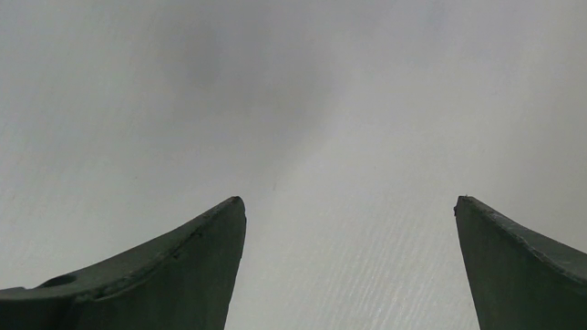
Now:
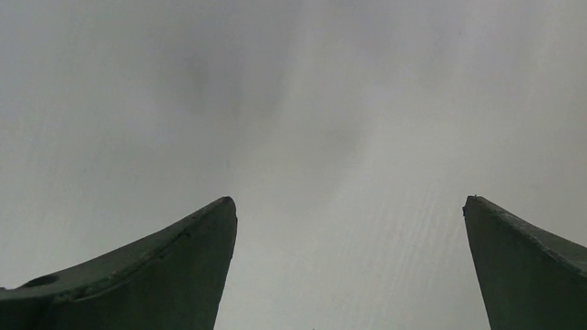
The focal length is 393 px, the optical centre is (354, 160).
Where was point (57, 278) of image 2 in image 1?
on the gripper
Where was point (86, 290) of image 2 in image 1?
on the gripper
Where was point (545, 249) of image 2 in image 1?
on the gripper
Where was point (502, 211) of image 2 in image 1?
on the gripper
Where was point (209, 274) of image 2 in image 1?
on the gripper
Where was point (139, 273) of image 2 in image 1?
on the gripper
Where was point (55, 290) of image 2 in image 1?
on the gripper
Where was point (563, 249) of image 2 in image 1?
on the gripper
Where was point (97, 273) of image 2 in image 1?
on the gripper
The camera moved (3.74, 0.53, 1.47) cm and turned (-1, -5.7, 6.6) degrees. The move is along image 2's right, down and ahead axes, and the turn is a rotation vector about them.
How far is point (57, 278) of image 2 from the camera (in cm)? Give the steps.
In image 1: it moves with the camera, so can't triangulate
Depth by eye ≈ 7.7 cm
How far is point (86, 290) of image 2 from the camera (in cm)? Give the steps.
In image 1: it moves with the camera, so can't triangulate
Depth by eye ≈ 6.6 cm
